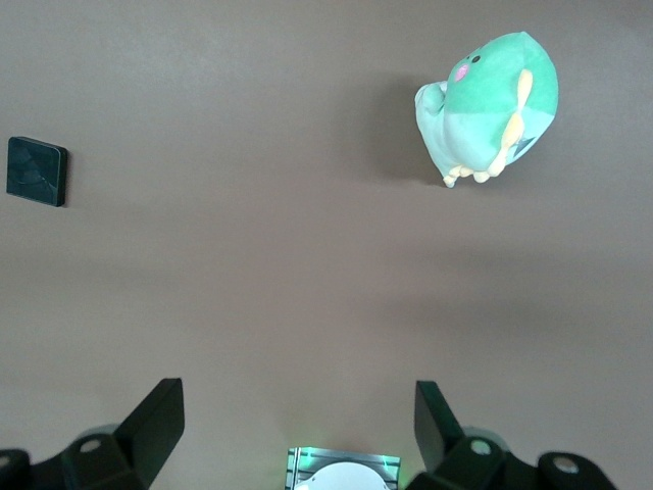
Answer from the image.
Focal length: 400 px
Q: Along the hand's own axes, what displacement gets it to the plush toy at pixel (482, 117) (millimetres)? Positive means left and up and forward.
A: [-157, 156, 223]
